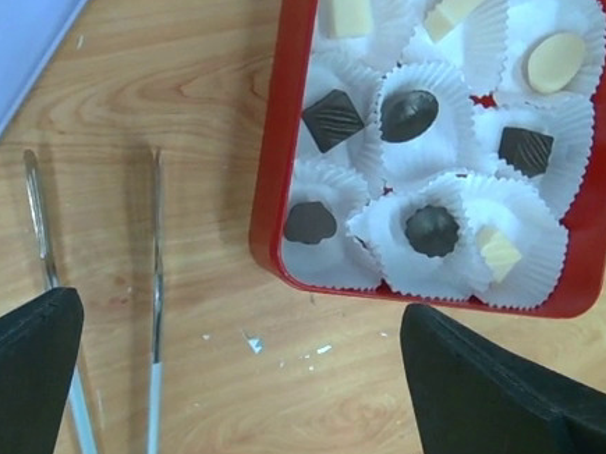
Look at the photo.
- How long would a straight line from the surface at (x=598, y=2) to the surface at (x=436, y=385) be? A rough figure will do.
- around 31 cm
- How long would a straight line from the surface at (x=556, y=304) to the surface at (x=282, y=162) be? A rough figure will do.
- around 18 cm
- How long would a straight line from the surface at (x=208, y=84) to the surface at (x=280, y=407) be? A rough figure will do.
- around 19 cm
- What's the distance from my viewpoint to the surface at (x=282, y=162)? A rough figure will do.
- around 29 cm
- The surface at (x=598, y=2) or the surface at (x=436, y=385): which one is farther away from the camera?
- the surface at (x=598, y=2)
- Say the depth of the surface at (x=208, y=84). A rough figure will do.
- around 33 cm
